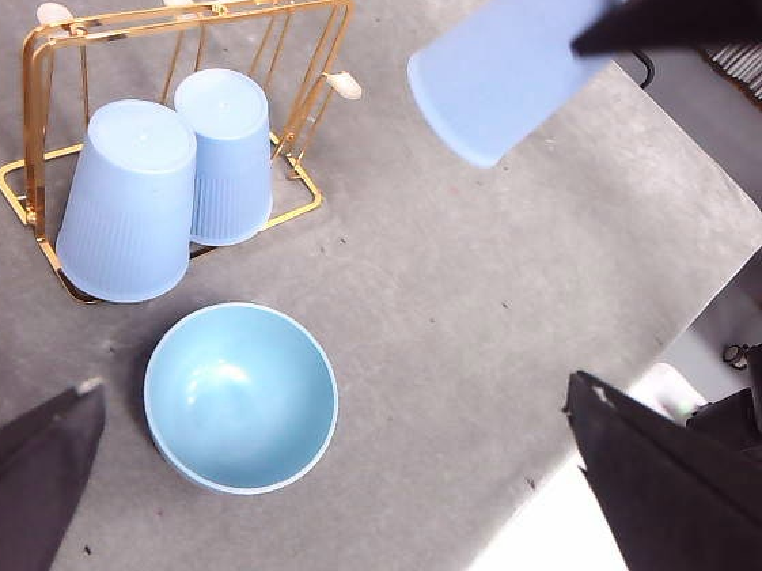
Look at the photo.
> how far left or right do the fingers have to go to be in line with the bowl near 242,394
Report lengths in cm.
6.6 cm left
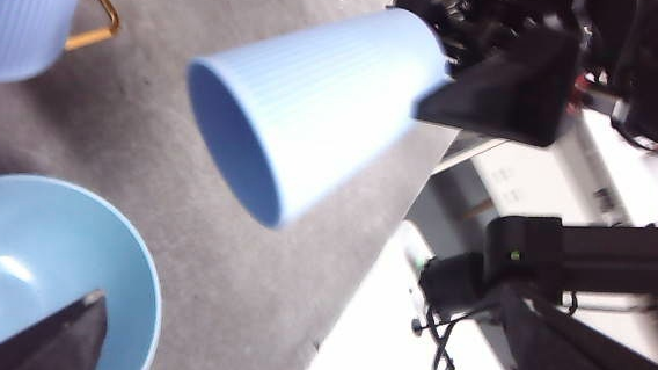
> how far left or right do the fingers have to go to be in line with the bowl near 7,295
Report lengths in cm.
15.1 cm left
